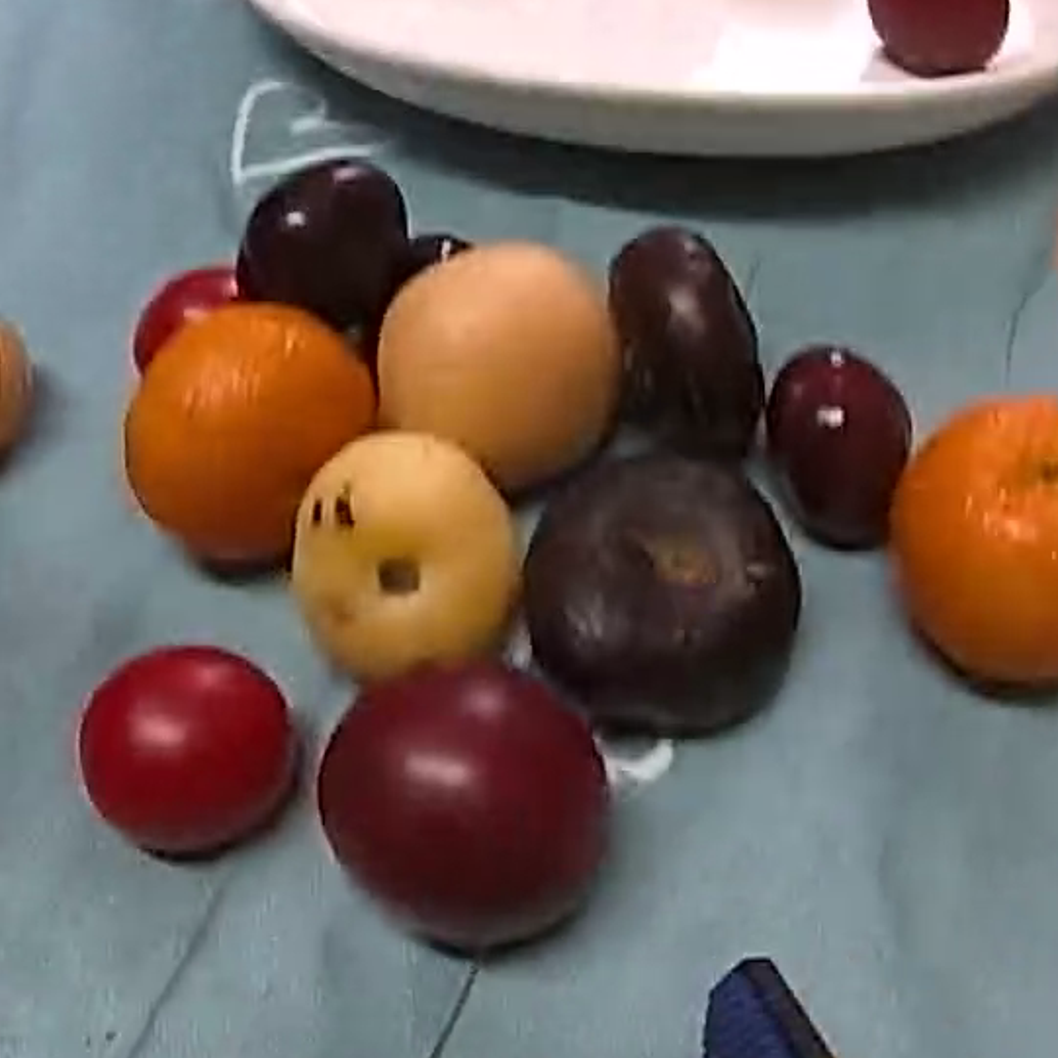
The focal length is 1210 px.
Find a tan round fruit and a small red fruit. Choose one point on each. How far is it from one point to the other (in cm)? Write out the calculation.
Tan round fruit: at (495, 343), depth: about 19.2 cm
Small red fruit: at (192, 730), depth: about 17.4 cm
Gap in the image plane: about 7.8 cm
Depth gap = 19.2 - 17.4 = 1.8 cm
Distance = sqrt(gap in the image plane^2 + depth gap^2) = sqrt(7.8^2 + 1.8^2) = 8.0 cm
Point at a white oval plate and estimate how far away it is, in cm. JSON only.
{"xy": [638, 34], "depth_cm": 28.5}
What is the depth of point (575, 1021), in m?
0.165
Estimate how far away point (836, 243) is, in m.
0.236
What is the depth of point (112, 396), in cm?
24.6
